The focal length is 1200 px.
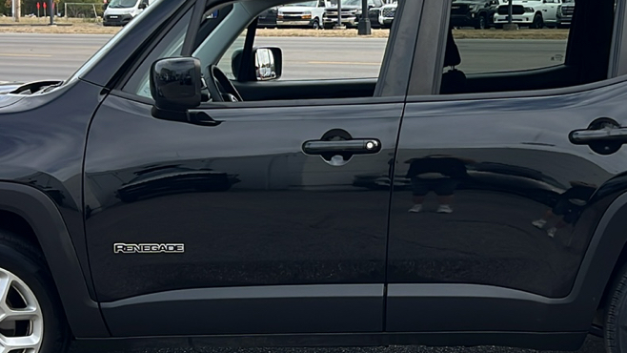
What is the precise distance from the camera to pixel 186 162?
14.4ft

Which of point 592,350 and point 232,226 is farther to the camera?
point 592,350

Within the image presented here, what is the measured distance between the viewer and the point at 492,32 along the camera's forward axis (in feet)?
14.9

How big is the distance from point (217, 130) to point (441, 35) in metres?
0.90

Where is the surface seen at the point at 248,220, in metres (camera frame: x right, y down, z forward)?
(-0.24, 0.16, 4.39)

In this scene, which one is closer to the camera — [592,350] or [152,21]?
[152,21]

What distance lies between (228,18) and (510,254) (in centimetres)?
143

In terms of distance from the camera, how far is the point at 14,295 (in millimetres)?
4607

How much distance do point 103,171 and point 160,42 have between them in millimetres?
542

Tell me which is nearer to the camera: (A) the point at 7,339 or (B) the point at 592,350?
(A) the point at 7,339

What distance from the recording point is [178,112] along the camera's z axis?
445 centimetres

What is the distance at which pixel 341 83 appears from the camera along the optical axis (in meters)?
5.11

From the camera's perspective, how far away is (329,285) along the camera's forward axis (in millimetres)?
4419

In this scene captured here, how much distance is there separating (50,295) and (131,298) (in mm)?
317

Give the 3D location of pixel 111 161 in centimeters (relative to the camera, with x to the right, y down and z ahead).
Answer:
(-73, -5, 442)

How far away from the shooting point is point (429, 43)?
4462 mm

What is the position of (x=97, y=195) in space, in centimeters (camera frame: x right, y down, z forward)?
(-78, 7, 442)

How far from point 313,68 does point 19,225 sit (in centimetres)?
275

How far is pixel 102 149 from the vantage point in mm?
4435

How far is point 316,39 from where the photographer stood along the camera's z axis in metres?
35.4

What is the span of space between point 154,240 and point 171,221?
94 millimetres
